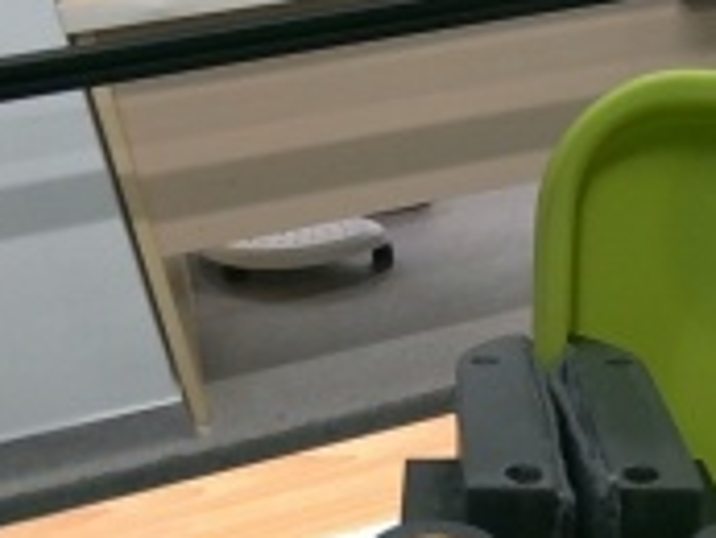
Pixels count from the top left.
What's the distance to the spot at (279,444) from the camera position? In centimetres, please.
153.1 centimetres
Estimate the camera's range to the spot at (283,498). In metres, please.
0.481 metres
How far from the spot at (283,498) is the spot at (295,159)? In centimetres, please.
102.7 centimetres
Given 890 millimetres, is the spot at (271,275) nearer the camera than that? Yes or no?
no
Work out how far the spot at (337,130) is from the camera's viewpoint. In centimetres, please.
145.6 centimetres
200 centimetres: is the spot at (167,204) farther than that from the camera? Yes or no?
no
